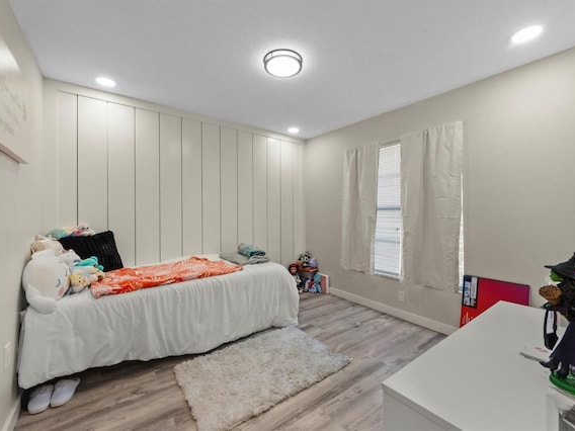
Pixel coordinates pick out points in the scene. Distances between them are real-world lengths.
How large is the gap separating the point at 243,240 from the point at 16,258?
2.39 m

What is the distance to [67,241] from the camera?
7.76ft

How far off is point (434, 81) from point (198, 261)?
122 inches

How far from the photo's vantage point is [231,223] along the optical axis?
3638mm

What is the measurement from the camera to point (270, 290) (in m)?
2.81

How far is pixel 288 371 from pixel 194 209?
217 centimetres

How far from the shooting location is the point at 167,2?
5.12 ft

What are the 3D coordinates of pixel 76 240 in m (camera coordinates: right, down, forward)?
(-1.98, 0.23, 2.40)

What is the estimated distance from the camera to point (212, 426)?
1541mm

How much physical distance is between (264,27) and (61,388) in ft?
9.46

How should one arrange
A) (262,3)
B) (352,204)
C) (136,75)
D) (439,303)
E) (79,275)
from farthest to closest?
(352,204) → (439,303) → (136,75) → (79,275) → (262,3)

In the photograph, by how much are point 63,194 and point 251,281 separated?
2.04m

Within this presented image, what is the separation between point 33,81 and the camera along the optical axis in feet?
6.77

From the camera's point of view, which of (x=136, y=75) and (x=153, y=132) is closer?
(x=136, y=75)

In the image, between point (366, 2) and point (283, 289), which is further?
point (283, 289)

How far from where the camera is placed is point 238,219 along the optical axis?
3708 millimetres

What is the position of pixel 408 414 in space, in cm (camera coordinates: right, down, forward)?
(36, 59, 79)

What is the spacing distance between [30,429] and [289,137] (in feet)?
13.3

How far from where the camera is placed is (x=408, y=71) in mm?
2352

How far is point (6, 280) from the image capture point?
148 centimetres

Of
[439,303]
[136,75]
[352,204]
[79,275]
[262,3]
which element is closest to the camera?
[262,3]

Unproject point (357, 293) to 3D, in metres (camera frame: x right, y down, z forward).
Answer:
(0.97, 1.09, 3.65)
